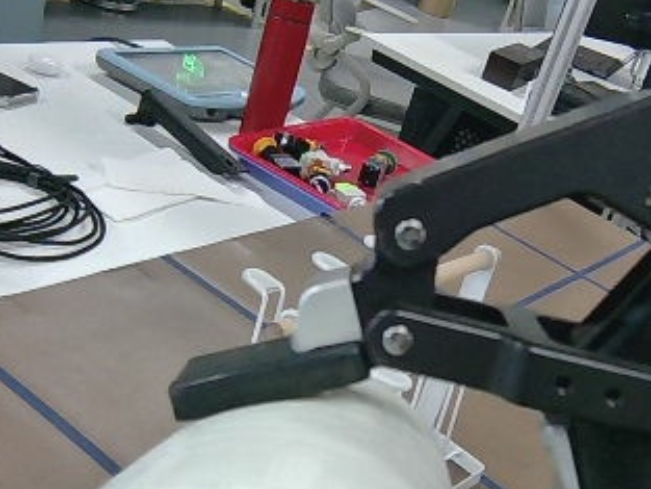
Estimate the distance between the camera and point (298, 15). A rough figure will do.
=> 1.4 meters
Ranking point (144, 148) and point (606, 454) by distance from the camera, which comes out farther?
=> Point (144, 148)
Where along the depth axis is point (537, 98), counting from the camera? A rough figure will do.
=> 1.4 meters
